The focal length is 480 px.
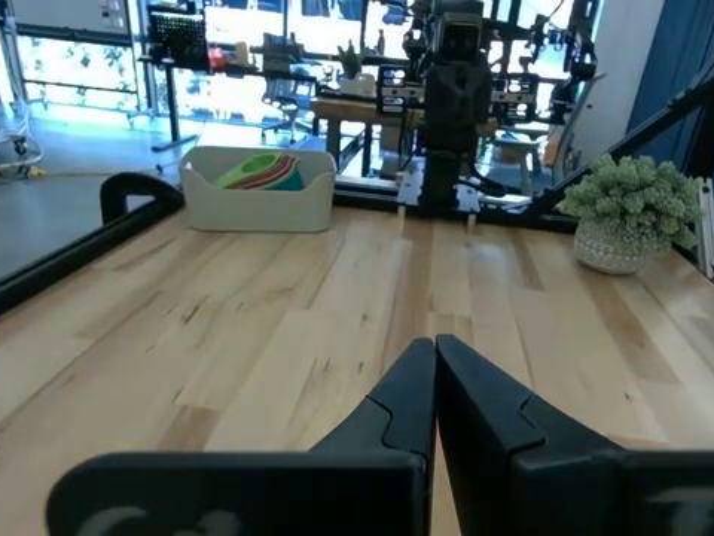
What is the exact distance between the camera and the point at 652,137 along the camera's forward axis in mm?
656

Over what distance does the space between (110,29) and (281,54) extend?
5.688 feet

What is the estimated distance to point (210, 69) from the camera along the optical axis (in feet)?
15.331

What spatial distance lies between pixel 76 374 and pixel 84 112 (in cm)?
591.1

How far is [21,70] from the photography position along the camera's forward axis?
16.113ft

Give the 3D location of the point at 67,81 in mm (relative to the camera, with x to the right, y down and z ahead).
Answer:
(-2905, -1881, 5031)

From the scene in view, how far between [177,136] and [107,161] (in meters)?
0.938

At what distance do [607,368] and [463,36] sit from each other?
0.397m

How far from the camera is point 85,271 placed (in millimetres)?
512

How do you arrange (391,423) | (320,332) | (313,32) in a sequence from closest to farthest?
(391,423), (320,332), (313,32)

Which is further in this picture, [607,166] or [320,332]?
[607,166]

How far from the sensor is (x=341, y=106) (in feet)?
7.061

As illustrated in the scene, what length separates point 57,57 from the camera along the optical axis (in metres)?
4.951

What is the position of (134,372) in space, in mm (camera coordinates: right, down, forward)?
(-164, 78, 366)

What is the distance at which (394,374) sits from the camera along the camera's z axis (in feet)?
0.276

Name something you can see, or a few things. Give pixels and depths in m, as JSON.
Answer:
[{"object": "coloured cups", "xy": [262, 170], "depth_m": 0.652}]

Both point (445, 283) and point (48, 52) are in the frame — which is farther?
point (48, 52)

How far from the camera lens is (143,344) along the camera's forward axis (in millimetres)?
401
